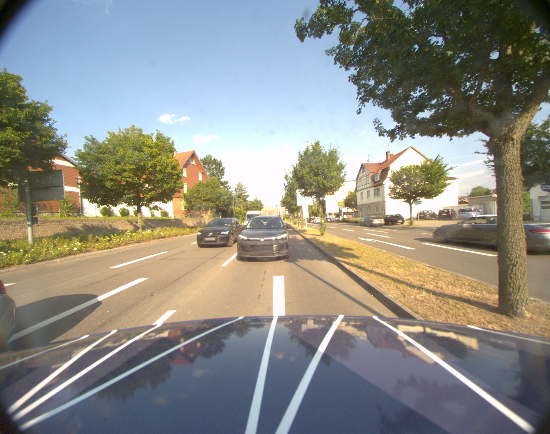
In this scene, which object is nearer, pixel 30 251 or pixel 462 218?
pixel 30 251

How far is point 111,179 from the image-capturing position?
481 inches

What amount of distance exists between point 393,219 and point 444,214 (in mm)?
7913

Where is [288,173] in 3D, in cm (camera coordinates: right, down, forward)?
(155, -575, 2458)

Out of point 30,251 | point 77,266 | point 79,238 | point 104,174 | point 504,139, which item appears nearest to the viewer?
point 504,139

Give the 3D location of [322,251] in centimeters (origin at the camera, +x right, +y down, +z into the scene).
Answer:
(203, 139, 844)

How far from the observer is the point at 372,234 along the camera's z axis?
1543cm

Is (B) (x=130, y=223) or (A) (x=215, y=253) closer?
(A) (x=215, y=253)

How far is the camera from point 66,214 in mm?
19050

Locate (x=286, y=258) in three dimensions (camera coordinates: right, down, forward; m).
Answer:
(0.37, 1.38, 6.72)

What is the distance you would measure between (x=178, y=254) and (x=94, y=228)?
1578 centimetres

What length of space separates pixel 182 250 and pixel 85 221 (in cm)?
1475

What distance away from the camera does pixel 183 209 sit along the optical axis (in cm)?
3388

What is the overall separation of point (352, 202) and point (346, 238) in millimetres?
40887

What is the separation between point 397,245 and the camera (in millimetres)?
9859

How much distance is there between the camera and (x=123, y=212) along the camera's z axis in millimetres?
24105

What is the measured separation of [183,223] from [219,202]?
27.3 feet

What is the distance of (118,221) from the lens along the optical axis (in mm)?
20810

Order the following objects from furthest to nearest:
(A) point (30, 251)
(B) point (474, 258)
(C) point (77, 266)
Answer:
(A) point (30, 251) > (C) point (77, 266) > (B) point (474, 258)

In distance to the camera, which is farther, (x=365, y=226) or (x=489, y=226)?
(x=365, y=226)

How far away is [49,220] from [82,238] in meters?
10.4

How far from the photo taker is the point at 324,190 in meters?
12.0

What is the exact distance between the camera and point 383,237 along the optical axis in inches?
525
